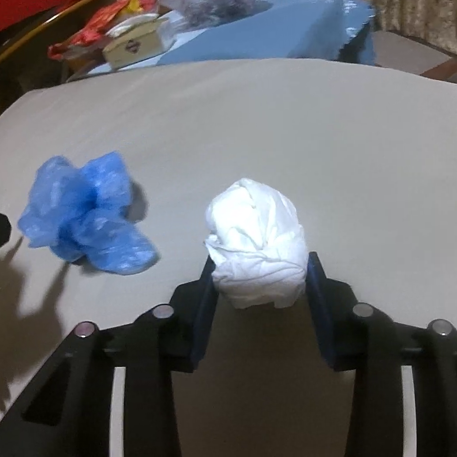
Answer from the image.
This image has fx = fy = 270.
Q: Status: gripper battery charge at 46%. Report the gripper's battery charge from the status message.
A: The gripper's battery charge is 46%.
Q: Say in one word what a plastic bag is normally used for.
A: Carrying
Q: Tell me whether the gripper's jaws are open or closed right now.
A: The gripper's jaws are open, with a gap between them.
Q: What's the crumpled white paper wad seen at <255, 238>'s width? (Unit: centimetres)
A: 3.9 cm
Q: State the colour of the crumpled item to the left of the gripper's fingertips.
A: The crumpled item on the left is blue.
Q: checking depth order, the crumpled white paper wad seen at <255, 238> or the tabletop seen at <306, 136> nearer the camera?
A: the crumpled white paper wad
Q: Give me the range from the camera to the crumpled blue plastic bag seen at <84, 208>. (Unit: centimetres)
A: 13.7 cm
